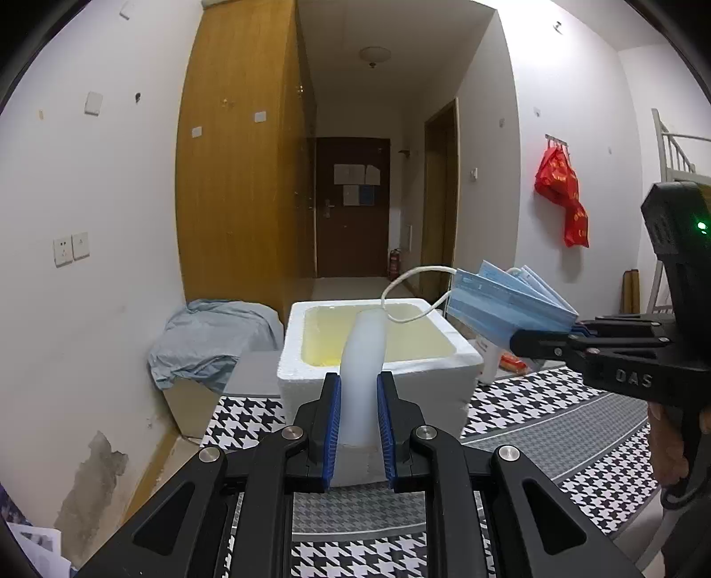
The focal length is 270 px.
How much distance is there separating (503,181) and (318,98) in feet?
9.589

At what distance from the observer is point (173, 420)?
1093mm

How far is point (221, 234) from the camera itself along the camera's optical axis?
1.259 metres

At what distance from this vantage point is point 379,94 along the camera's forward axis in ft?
8.891

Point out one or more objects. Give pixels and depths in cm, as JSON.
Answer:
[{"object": "foam box", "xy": [426, 389], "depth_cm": 22.0}, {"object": "table", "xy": [556, 427], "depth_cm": 31.4}, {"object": "white foam tube", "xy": [362, 356], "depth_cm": 13.7}]

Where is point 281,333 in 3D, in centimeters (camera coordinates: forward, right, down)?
(140.6, -40.0, 12.7)

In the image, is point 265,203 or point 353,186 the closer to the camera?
point 265,203

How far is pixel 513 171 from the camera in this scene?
3.975 feet

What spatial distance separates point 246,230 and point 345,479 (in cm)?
129.1

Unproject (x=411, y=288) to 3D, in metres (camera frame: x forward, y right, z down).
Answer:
(3.333, 0.667, -0.258)

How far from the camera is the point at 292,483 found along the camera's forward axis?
0.215ft

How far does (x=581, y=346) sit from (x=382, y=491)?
253 mm

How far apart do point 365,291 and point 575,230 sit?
252.7 centimetres

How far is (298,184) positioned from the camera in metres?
1.992

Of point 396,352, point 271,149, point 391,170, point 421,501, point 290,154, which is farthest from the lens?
point 391,170

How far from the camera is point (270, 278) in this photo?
1374 millimetres

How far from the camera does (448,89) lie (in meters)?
1.740

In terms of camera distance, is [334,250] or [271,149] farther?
[334,250]
